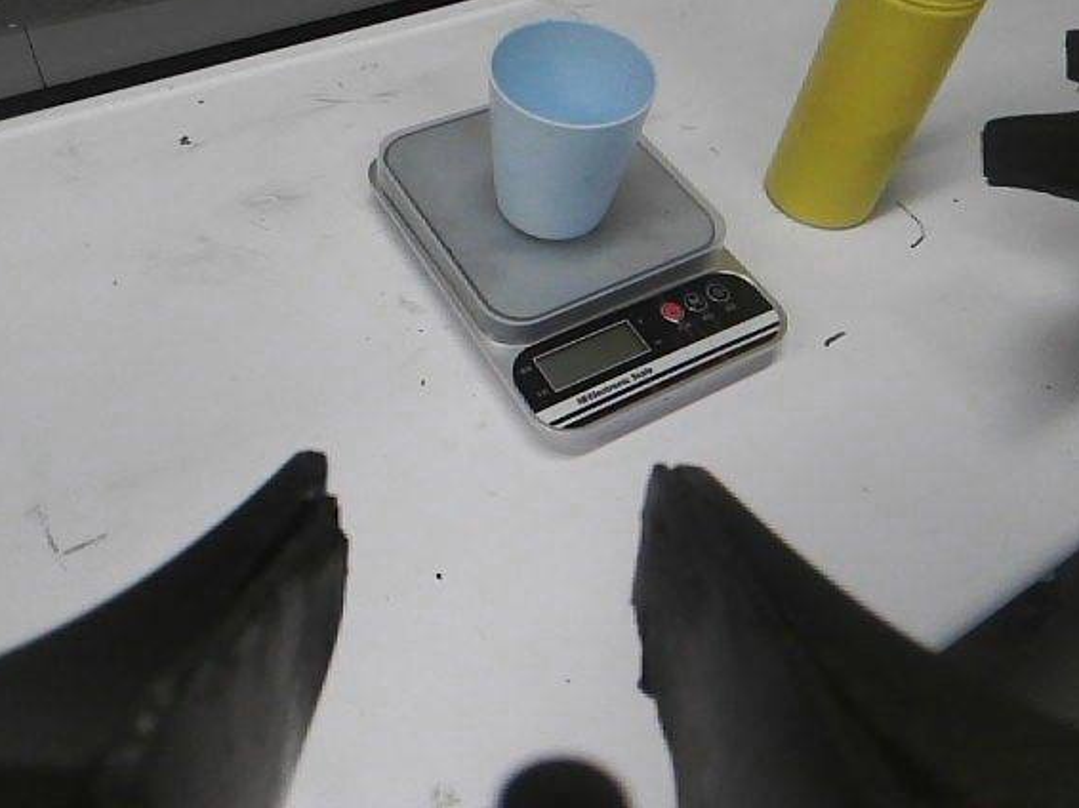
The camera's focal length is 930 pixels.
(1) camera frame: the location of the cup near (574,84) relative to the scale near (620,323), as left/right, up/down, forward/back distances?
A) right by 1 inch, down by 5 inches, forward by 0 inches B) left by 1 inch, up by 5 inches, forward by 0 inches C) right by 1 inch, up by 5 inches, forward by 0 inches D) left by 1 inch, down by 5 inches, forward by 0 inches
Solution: B) left by 1 inch, up by 5 inches, forward by 0 inches
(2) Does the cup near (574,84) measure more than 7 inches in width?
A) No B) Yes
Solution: A) No
